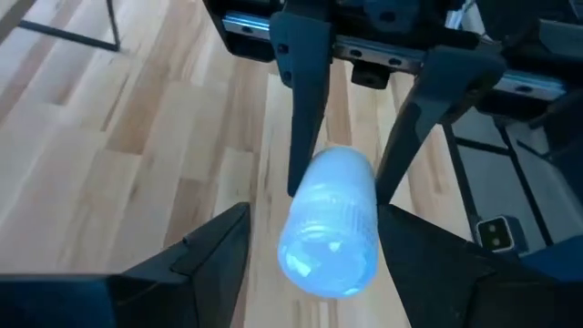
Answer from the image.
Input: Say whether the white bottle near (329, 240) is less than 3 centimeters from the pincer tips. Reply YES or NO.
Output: YES
